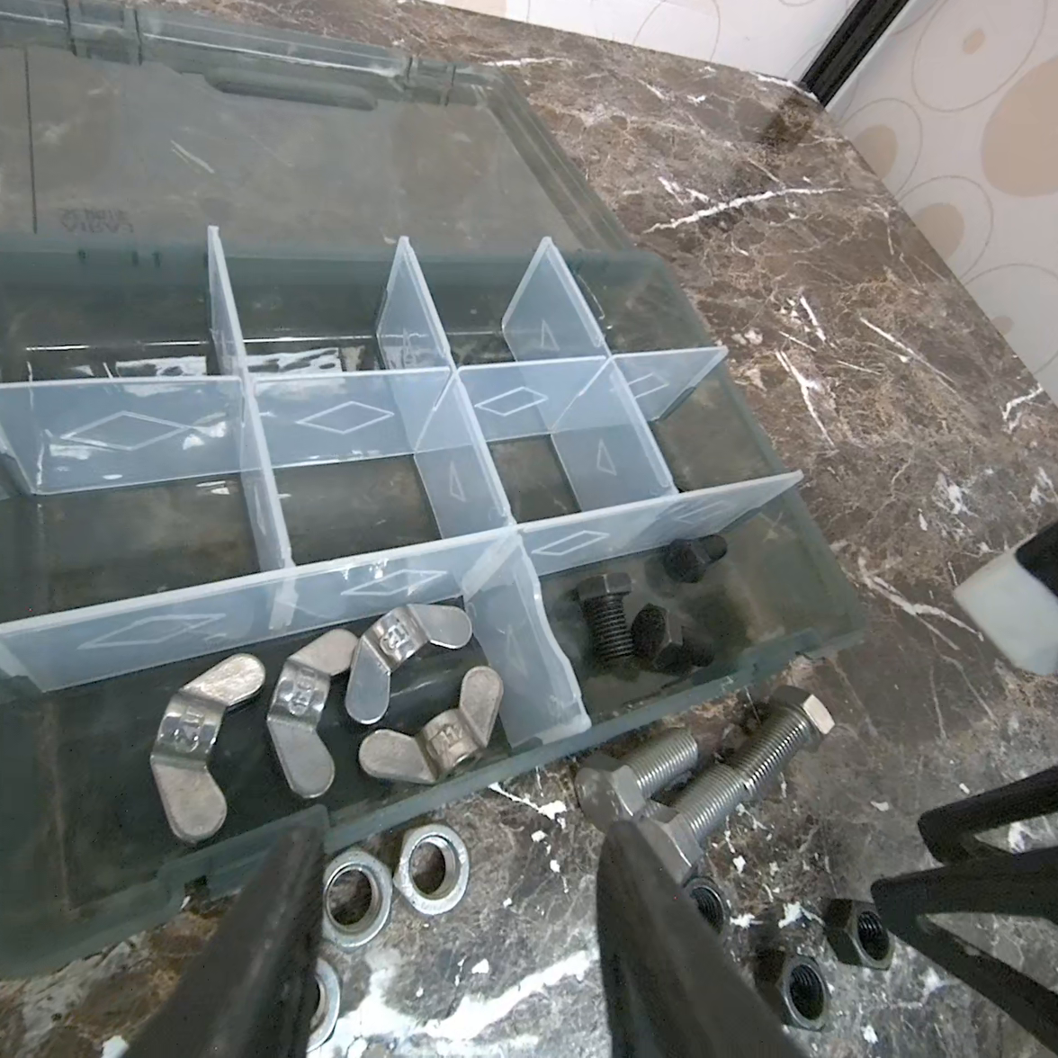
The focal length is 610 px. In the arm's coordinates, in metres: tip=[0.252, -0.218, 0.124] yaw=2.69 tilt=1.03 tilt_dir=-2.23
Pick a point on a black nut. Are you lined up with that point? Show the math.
Black nut: pixel (856, 936)
Going straight down, the gripper lands at: (329, 886)
Error right in the picture: about 0.195 m
Error up in the picture: about -0.017 m
Picture right, in the arm's axes = (cos(yaw), sin(yaw)) = (cos(2.69), sin(2.69)) = (-0.900, 0.436)
Picture up, in the arm's axes = (-sin(yaw), cos(yaw)) = (-0.436, -0.900)
Move = error right * picture right + error up * picture up = 0.195 * (-0.900, 0.436) + (-0.017) * (-0.436, -0.900) = (-0.168, 0.100) m
Goal = tip + move = (0.252, -0.218) + (-0.168, 0.100) = (0.084, -0.118) m
Length of the move = sqrt((-0.168)^2 + 0.100^2) = 0.196 m
Lined up (within 0.02 m)? 0.196 >= 0.02, so no
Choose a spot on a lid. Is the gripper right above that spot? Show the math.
Lid: pixel (155, 126)
Going straight down, the gripper lands at: (329, 886)
Error right in the picture: about -0.119 m
Error up in the picture: about 0.315 m
Picture right, in the arm's axes = (cos(yaw), sin(yaw)) = (cos(2.69), sin(2.69)) = (-0.900, 0.436)
Picture up, in the arm's axes = (-sin(yaw), cos(yaw)) = (-0.436, -0.900)
Move = error right * picture right + error up * picture up = -0.119 * (-0.900, 0.436) + 0.315 * (-0.436, -0.900) = (-0.030, -0.335) m
Goal = tip + move = (0.252, -0.218) + (-0.030, -0.335) = (0.222, -0.553) m
Length of the move = sqrt((-0.030)^2 + (-0.335)^2) = 0.336 m
Lined up (within 0.02 m)? 0.336 >= 0.02, so no
